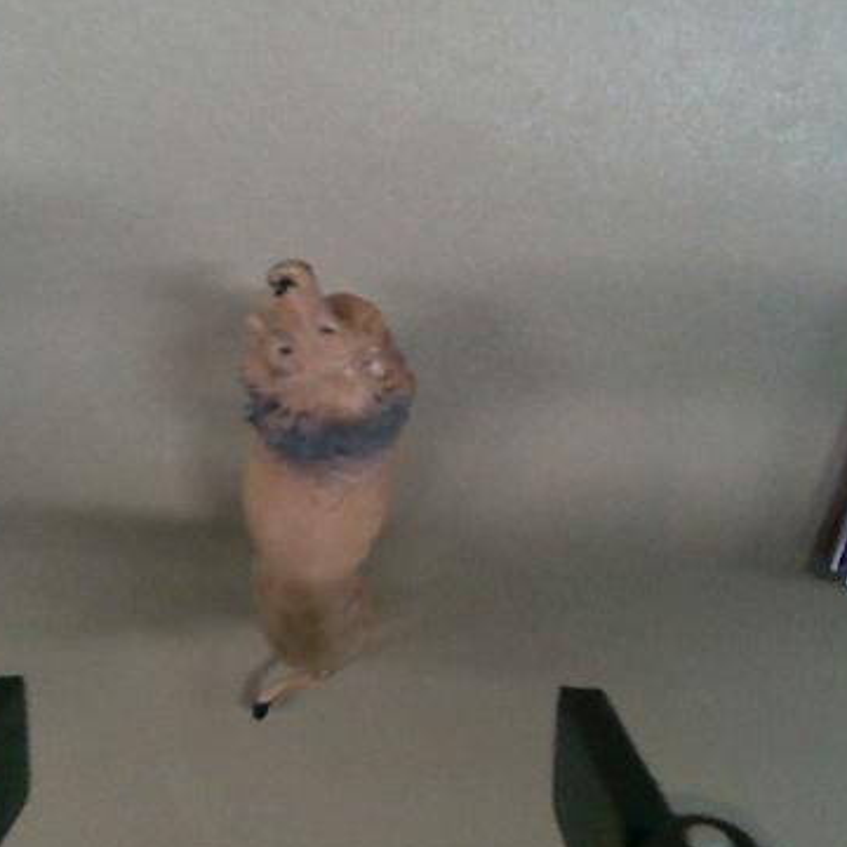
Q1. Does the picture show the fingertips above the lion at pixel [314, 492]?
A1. No.

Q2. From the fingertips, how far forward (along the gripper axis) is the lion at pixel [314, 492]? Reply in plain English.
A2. 2.2 centimeters along the approach axis.

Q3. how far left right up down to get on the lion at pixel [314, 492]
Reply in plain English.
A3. Move the gripper 0.3 centimeters to the right and 4.2 centimeters up.

